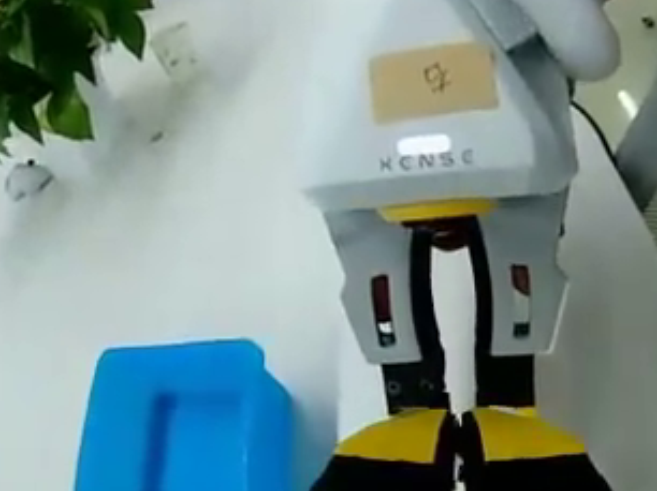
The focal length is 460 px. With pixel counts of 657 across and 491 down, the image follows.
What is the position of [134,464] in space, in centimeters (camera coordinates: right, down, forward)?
(-13.2, 13.7, 24.7)

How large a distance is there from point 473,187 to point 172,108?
0.605m

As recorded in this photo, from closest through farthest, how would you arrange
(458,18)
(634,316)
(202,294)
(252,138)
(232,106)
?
(458,18)
(634,316)
(202,294)
(252,138)
(232,106)

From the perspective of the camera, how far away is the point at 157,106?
630 millimetres

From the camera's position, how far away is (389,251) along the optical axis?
158 millimetres

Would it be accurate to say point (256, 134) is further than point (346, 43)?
Yes

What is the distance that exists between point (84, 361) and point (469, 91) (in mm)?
375

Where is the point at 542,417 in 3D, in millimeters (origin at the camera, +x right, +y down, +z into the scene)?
(103, 91, 201)

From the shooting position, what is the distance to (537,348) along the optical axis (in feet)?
0.486

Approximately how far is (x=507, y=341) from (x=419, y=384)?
37mm

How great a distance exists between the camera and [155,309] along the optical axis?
0.348 m

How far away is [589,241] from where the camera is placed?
0.255 metres

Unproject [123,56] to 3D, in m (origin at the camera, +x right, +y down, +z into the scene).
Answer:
(-0.525, -0.424, 0.955)

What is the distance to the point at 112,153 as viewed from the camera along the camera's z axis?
576mm

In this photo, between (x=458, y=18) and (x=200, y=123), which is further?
(x=200, y=123)

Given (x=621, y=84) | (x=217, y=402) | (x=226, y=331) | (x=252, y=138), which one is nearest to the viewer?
(x=217, y=402)

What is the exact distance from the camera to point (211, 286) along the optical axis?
0.344 metres

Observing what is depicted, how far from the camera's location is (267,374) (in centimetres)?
23.2

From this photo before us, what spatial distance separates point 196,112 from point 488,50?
0.540 m

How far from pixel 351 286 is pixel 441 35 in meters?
0.102

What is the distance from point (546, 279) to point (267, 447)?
0.514 feet

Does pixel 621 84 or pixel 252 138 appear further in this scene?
pixel 621 84

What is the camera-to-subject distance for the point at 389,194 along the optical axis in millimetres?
91
